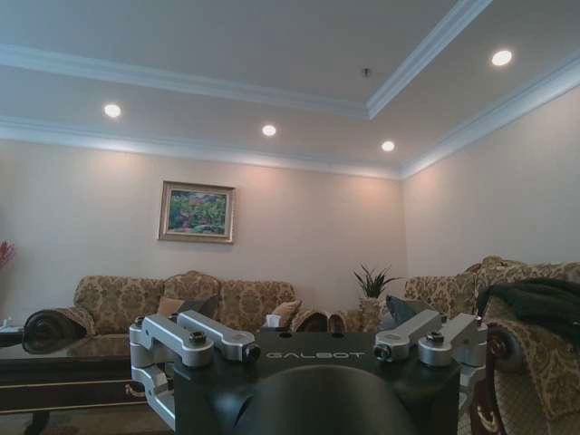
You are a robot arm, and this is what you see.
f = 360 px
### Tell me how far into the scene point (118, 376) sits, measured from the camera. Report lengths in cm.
Estimated at 151cm.

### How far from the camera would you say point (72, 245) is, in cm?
Close to 349cm.

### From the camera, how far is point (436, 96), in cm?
Close to 318cm.

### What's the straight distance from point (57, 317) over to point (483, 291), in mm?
Somewhere around 2782mm.

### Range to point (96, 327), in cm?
Somewhere near 307cm.

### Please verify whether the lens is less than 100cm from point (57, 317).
no

